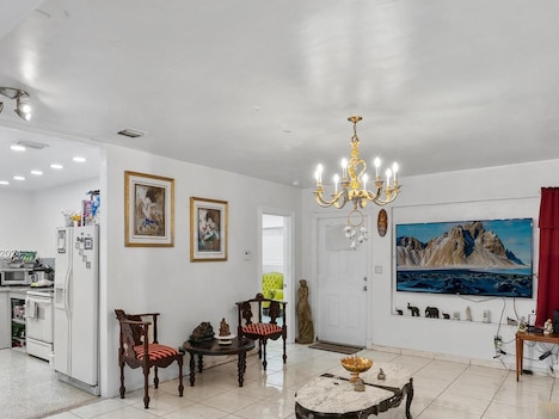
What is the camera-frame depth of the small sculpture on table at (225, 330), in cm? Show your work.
Edge pixels: (222, 317), (230, 344)
Physical size parallel to the image plane ≈ 31.3 cm
Apparent size = sqrt((230 - 222)^2 + (344 - 317)^2) = 28 px
Focal length ≈ 420 px
Depth = focal length * physical size / apparent size = 420 * 31.3 / 28 = 469.5 cm
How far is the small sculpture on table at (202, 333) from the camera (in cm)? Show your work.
Edge pixels: (189, 336), (214, 336)
Physical size parallel to the image plane ≈ 28.2 cm
Apparent size = 214 - 189 = 25 px
Depth = focal length * physical size / apparent size = 420 * 28.2 / 25 = 473.8 cm
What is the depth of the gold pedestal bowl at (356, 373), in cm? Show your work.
Edge pixels: (356, 354), (356, 391)
Physical size parallel to the image plane ≈ 29.9 cm
Apparent size = 391 - 354 = 37 px
Depth = focal length * physical size / apparent size = 420 * 29.9 / 37 = 339.4 cm
